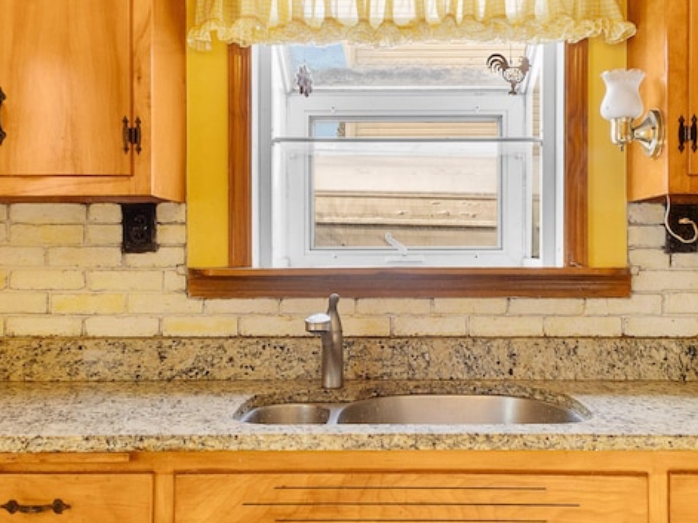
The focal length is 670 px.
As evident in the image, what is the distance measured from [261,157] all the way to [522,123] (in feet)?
2.72

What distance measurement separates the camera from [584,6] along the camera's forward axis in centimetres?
183

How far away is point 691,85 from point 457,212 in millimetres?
789

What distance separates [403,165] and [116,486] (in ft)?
4.04

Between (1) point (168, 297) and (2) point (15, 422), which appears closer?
(2) point (15, 422)

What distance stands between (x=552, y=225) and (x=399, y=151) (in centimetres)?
53

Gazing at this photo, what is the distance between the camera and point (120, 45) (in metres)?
1.67

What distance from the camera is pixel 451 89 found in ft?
6.92

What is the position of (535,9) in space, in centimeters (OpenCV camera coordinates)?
(53, -72, 187)

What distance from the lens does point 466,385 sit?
188cm

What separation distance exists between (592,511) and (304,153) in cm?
133

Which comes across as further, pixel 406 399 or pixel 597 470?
pixel 406 399

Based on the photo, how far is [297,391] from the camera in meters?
1.83

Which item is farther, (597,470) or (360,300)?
(360,300)

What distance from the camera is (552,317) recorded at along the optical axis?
1913 mm

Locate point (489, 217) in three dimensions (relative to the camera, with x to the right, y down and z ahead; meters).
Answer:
(0.45, -0.14, 2.12)

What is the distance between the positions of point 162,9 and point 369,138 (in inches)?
27.5

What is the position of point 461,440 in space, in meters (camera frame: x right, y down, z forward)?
(0.23, 0.36, 1.35)

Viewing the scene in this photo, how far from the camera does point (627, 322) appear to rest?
6.21 feet

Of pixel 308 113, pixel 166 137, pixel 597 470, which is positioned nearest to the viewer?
pixel 597 470

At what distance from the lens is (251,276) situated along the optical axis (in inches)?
76.6

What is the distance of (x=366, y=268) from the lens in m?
1.92

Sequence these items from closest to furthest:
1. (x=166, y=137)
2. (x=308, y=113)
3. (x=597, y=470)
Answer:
(x=597, y=470)
(x=166, y=137)
(x=308, y=113)
